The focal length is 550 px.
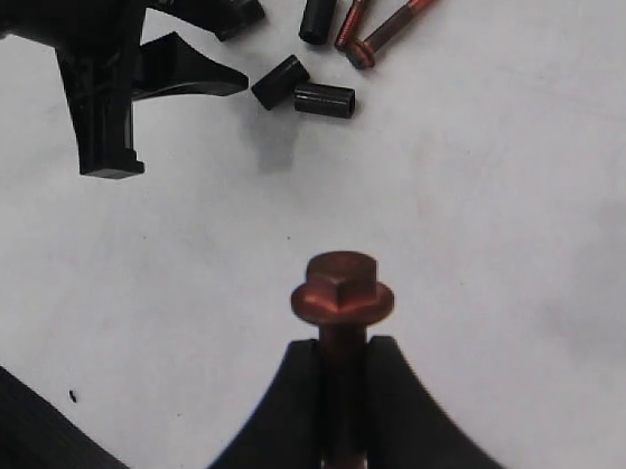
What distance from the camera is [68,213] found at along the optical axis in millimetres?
369

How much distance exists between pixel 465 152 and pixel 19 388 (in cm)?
31.4

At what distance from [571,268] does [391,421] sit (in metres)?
0.237

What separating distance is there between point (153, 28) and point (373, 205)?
0.195 metres

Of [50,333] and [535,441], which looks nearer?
[535,441]

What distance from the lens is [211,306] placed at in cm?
33.6

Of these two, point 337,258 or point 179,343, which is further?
point 179,343

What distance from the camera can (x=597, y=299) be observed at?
11.04 inches

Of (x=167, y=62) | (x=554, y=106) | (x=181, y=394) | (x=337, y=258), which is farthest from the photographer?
(x=181, y=394)

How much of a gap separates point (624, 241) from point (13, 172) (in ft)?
1.258

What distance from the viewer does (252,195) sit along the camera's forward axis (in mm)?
337

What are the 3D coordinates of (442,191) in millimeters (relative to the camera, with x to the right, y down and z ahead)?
(74, -24, 307)

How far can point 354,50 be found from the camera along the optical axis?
316 mm

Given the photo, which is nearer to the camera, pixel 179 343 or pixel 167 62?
pixel 167 62

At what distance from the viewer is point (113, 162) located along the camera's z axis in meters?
0.245

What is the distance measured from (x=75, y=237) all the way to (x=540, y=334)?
289mm

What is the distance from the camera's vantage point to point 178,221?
348mm

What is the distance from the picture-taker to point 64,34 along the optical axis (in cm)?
22.4

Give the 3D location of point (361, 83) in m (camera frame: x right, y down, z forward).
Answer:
(0.029, -0.092, 0.327)

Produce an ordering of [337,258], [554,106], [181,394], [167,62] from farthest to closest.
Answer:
[181,394] > [554,106] > [167,62] > [337,258]

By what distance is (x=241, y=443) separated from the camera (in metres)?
0.081

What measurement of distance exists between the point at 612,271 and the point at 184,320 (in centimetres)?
24.2

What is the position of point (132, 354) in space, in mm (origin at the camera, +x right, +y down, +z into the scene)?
(-110, 73, 345)
